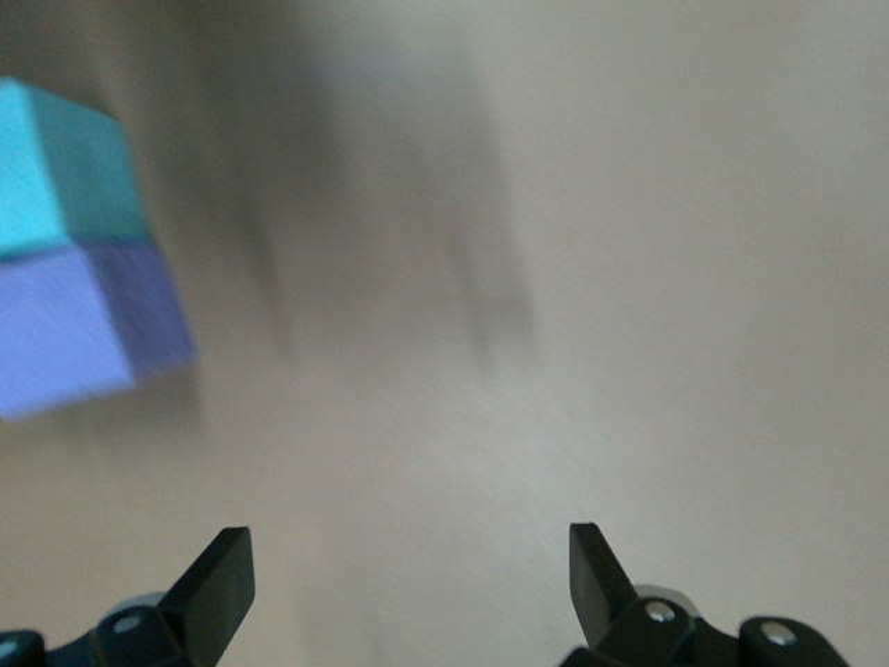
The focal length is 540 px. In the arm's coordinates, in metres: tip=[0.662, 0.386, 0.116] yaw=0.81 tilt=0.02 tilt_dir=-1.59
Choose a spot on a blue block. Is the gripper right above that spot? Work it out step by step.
Blue block: pixel (90, 316)
Where the gripper would land: (428, 421)
Gap right in the picture ≈ -0.124 m
Gap up in the picture ≈ 0.063 m
Picture right, in the arm's axes = (cos(yaw), sin(yaw)) = (cos(0.81), sin(0.81)) = (0.689, 0.724)
Picture up, in the arm's axes = (-sin(yaw), cos(yaw)) = (-0.724, 0.689)
Move = gap right × picture right + gap up × picture up = -0.124 × (0.689, 0.724) + 0.063 × (-0.724, 0.689) = (-0.131, -0.046) m
Goal = tip + move = (0.662, 0.386) + (-0.131, -0.046) = (0.531, 0.340) m
Length of the move = √((-0.131)² + (-0.046)²) = 0.139 m
Lined up (within 0.02 m)? 0.139 ≥ 0.02, so no
